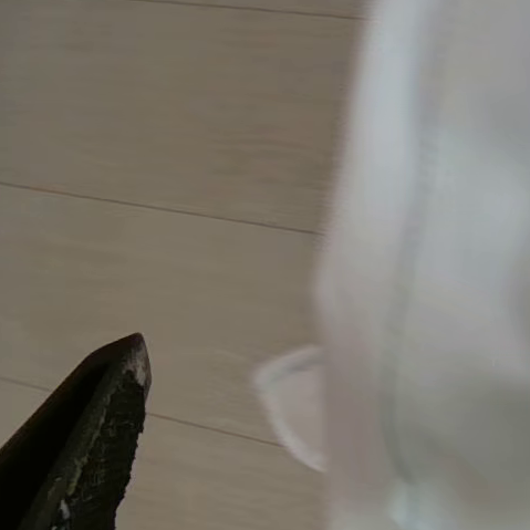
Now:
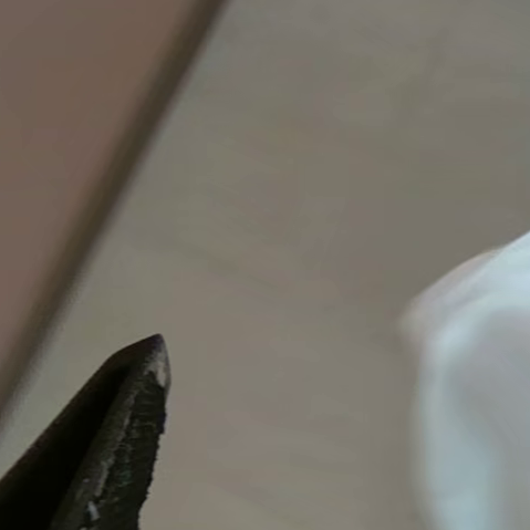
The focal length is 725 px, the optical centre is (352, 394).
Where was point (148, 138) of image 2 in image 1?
out of view
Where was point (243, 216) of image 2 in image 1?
[75, 119]
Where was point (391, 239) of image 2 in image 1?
[235, 101]
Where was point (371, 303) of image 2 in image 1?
[230, 179]
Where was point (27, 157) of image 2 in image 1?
out of view
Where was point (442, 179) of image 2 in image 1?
[274, 17]
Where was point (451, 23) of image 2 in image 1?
out of view
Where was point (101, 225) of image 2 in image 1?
out of view
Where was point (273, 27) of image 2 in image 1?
out of view
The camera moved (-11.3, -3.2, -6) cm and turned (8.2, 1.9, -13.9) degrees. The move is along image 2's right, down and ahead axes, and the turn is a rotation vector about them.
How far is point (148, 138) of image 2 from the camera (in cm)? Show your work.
Same point in image 1: out of view, so can't triangulate
Estimated depth ≈ 81.7 cm
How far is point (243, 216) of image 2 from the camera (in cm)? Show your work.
Same point in image 1: (75, 119)
Lens distortion: small
Corrected for the turn = (75, 119) rotated by (-8.2, -1.9, 13.9) degrees = (121, 171)
Disparity in x = 121 - 243 = -122 px
Pixels from centre = 121 - 352 = -231 px
Depth = (focal length * move right - pixels from centre * move ahead) / disparity = (725 * (-11.3) - (-231) * (-6)) / (-122) = (-8192.5 - 1386) / (-122) = -9578.5 / (-122) = 78.5 cm
